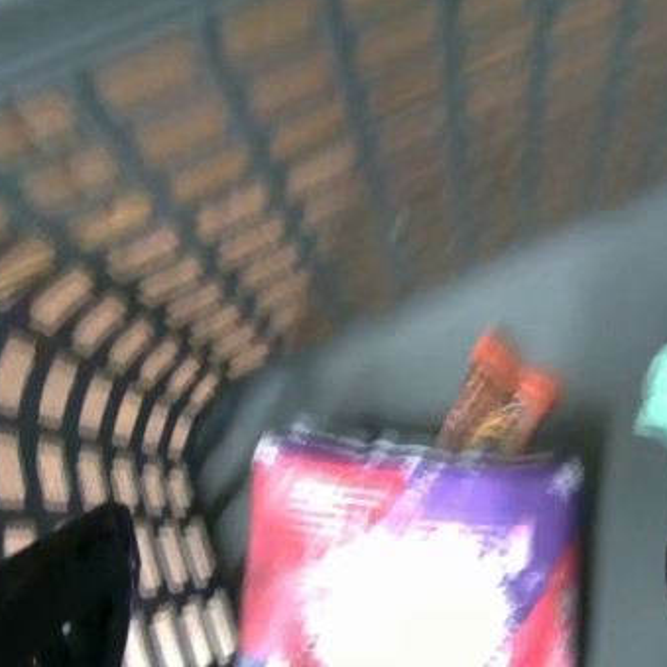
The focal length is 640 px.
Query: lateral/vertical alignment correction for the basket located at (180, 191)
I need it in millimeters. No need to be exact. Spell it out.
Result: Seventy-five millimetres to the left, then fourteen millimetres up
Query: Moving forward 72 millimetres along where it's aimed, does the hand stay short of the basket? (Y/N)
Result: Y
